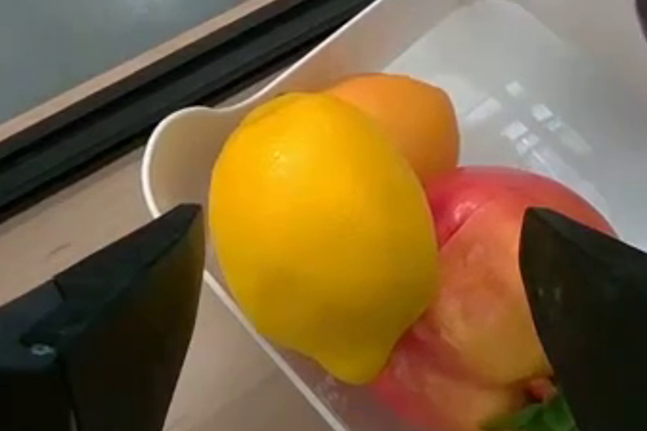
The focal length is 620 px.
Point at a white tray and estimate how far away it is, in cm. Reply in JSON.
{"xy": [506, 22], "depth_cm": 27.9}
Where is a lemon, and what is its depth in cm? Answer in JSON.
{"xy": [322, 238], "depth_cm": 13.1}
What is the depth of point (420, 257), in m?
0.140
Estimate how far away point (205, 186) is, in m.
0.176
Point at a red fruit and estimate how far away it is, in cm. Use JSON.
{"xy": [468, 372], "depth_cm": 14.9}
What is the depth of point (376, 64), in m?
0.245
